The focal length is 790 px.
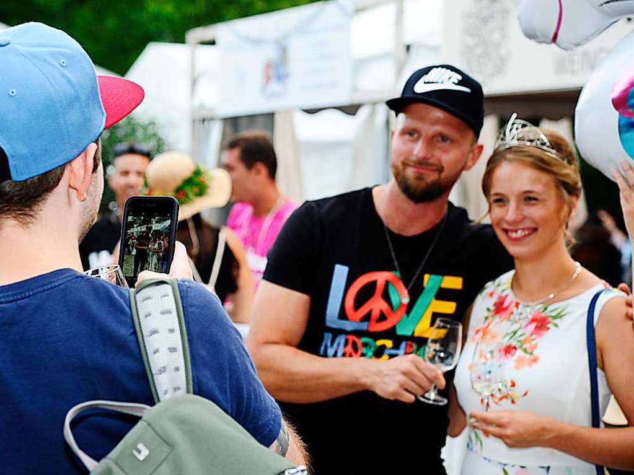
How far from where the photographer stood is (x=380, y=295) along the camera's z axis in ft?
8.33

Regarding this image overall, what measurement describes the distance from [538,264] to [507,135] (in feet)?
1.44

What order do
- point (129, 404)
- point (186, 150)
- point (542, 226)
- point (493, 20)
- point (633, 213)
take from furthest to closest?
point (186, 150) > point (493, 20) > point (542, 226) > point (633, 213) > point (129, 404)

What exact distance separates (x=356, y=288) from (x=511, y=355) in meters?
0.53

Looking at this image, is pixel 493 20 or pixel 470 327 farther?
pixel 493 20

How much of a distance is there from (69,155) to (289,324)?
1.47 meters

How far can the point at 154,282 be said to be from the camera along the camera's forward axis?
1.14 meters

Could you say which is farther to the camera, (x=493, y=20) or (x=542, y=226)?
(x=493, y=20)

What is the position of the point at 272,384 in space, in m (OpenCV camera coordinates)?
(-0.14, 0.48, 2.56)

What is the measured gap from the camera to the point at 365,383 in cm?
236

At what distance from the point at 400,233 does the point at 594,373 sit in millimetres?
753

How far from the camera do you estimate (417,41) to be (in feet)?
19.4

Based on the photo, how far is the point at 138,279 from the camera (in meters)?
1.23

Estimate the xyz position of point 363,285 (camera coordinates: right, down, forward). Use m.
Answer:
(0.15, 0.16, 2.56)

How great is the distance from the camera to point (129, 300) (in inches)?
45.0

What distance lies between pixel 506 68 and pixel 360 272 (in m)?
3.00

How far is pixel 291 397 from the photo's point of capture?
8.28 feet

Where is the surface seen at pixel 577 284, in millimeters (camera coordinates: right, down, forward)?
(789, 143, 2389)

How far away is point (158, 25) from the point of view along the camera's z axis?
19.5 meters

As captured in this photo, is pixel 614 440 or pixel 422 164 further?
pixel 422 164

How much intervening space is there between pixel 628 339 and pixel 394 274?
28.9 inches

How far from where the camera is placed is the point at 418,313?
2543mm

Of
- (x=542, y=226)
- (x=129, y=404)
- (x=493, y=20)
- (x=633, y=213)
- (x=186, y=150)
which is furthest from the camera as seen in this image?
(x=186, y=150)
